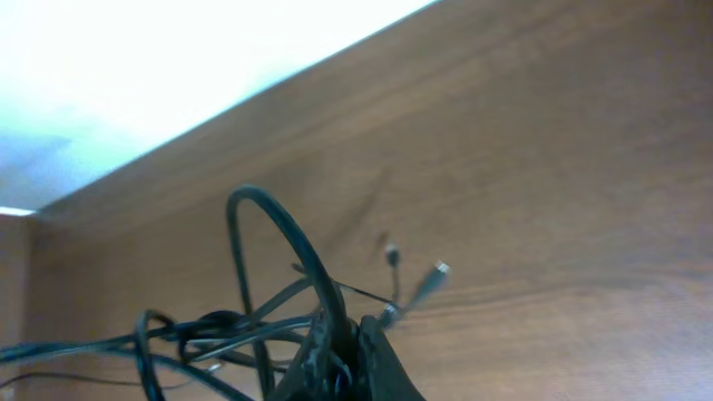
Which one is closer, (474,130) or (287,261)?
(474,130)

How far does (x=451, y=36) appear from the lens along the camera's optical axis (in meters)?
0.492

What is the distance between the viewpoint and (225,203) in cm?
62.2

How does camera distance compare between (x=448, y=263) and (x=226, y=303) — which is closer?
(x=448, y=263)

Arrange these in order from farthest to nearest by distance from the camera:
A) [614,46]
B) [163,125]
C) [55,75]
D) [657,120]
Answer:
[163,125] > [55,75] > [614,46] > [657,120]

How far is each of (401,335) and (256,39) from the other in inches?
17.96

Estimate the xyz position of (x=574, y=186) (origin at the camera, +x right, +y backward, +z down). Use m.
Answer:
(0.240, -0.389, -0.014)

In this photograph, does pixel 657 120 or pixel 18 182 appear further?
pixel 18 182

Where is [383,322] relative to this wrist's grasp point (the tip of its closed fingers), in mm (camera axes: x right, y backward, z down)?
(38, -359, 119)

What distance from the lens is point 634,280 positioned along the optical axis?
350 millimetres

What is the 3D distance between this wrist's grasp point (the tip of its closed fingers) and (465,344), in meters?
0.361

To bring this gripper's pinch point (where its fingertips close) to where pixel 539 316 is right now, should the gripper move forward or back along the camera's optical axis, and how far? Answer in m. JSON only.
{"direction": "forward", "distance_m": 0.285}

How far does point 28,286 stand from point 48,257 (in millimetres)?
94

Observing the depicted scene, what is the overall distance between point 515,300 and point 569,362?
0.075 metres

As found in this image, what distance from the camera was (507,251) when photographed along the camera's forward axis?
1.335 ft

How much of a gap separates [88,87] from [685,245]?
790 mm

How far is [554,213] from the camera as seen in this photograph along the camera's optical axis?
393mm

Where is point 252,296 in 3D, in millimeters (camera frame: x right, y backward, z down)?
(-156, -556, 150)

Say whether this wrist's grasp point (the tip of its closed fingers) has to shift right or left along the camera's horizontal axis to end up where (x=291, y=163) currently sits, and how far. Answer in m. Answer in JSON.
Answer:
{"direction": "left", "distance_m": 0.098}

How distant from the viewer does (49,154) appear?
2.307 feet

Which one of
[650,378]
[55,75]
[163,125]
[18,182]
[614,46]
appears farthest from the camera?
[18,182]

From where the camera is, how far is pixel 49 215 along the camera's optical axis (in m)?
0.890

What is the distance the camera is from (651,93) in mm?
375

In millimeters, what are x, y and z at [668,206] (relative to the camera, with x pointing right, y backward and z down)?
(308, -350, 7)

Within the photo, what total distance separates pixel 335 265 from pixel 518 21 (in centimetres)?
39.6

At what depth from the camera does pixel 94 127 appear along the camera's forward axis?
650 mm

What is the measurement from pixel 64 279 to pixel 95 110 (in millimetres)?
438
